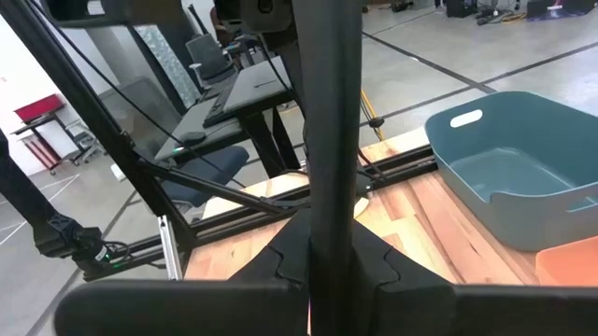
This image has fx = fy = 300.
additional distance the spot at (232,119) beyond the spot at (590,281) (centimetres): 79
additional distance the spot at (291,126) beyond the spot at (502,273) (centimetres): 283
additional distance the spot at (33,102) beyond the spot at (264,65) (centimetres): 313
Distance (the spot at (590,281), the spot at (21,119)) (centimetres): 627
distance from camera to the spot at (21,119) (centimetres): 459
